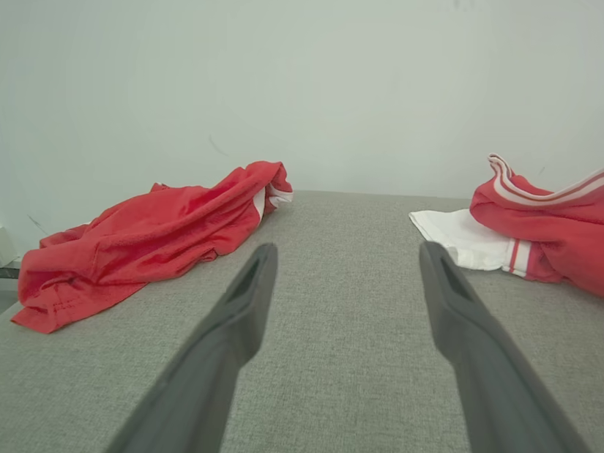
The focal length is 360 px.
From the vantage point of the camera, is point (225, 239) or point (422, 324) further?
point (225, 239)

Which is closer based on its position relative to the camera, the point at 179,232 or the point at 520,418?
the point at 520,418

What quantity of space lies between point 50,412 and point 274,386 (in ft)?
0.474

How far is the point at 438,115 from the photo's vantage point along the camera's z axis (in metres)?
0.567

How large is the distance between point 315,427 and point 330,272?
0.455 ft

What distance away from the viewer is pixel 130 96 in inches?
26.47

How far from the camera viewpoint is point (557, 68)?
498 mm

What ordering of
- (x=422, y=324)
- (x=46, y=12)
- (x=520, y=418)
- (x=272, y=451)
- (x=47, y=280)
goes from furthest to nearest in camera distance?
(x=46, y=12) > (x=47, y=280) > (x=422, y=324) > (x=272, y=451) > (x=520, y=418)

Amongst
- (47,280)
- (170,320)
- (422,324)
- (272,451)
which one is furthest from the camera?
(47,280)

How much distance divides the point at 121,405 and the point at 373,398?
159 millimetres

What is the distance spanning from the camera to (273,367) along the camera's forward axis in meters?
0.237

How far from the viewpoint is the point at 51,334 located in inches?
11.52

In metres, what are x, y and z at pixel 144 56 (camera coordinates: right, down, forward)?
(-0.264, -0.287, 0.637)

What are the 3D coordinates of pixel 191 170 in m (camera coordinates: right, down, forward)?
(-0.209, -0.107, 0.710)

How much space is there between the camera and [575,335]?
227mm

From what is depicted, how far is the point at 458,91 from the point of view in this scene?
21.43 inches

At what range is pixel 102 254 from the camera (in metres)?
0.323

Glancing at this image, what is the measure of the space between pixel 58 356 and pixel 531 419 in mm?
315

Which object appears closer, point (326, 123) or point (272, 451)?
point (272, 451)

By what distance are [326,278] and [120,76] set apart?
0.576 meters

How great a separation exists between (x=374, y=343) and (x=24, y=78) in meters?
0.810

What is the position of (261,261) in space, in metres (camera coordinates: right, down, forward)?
(-0.011, 0.010, 0.101)

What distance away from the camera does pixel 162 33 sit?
613 millimetres
